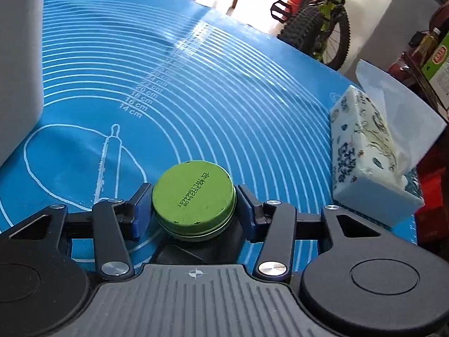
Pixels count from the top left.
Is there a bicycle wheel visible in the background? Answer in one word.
Yes

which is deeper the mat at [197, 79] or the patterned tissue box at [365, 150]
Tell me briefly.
The mat is farther.

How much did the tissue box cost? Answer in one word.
Unknown

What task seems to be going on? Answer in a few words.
Gripping a small round container

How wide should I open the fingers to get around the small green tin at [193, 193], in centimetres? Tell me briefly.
Close to 4.0 cm.

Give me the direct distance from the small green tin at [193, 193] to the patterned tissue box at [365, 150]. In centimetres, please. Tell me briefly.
About 15.7 cm, straight-line.

